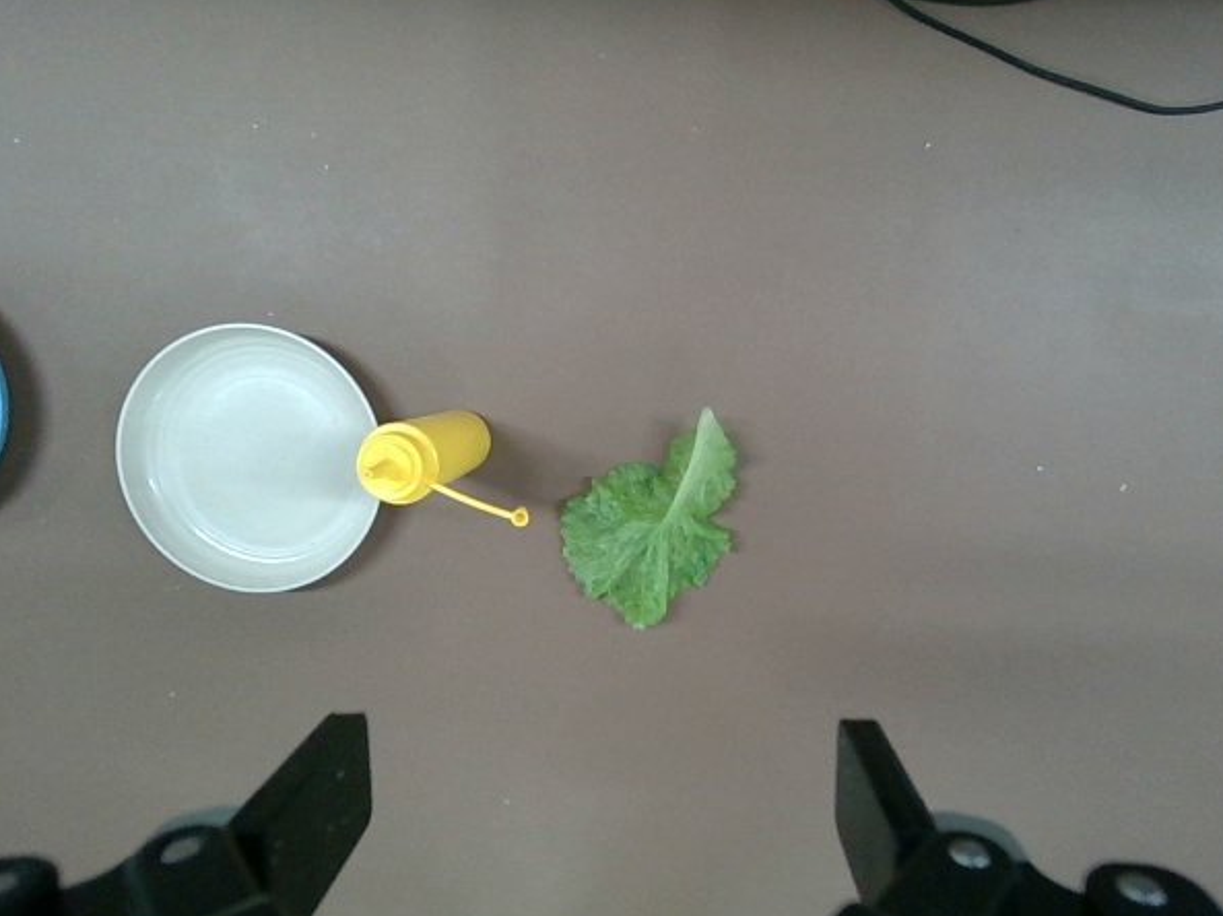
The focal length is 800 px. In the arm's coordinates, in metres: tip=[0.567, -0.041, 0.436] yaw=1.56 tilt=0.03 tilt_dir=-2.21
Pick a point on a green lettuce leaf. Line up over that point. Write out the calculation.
Green lettuce leaf: pixel (656, 525)
Going straight down, the gripper lands at: (657, 470)
Error right in the picture ≈ -0.001 m
Error up in the picture ≈ -0.039 m
Picture right, in the arm's axes = (cos(yaw), sin(yaw)) = (cos(1.56), sin(1.56)) = (0.011, 1.000)
Picture up, in the arm's axes = (-sin(yaw), cos(yaw)) = (-1.000, 0.011)
Move = error right × picture right + error up × picture up = -0.001 × (0.011, 1.000) + (-0.039) × (-1.000, 0.011) = (0.039, -0.001) m
New position = tip + move = (0.567, -0.041) + (0.039, -0.001) = (0.606, -0.042) m
Distance to move = √(0.039² + (-0.001)²) = 0.039 m
Lined up before the move (within 0.02 m)? 0.039 ≥ 0.02, so no
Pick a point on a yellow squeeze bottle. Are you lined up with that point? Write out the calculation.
Yellow squeeze bottle: pixel (423, 456)
Going straight down, the gripper lands at: (657, 470)
Error right in the picture ≈ -0.129 m
Error up in the picture ≈ 0.027 m
Picture right, in the arm's axes = (cos(yaw), sin(yaw)) = (cos(1.56), sin(1.56)) = (0.011, 1.000)
Picture up, in the arm's axes = (-sin(yaw), cos(yaw)) = (-1.000, 0.011)
Move = error right × picture right + error up × picture up = -0.129 × (0.011, 1.000) + 0.027 × (-1.000, 0.011) = (-0.028, -0.129) m
New position = tip + move = (0.567, -0.041) + (-0.028, -0.129) = (0.539, -0.170) m
Distance to move = √((-0.028)² + (-0.129)²) = 0.132 m
Lined up (within 0.02 m)? 0.132 ≥ 0.02, so no
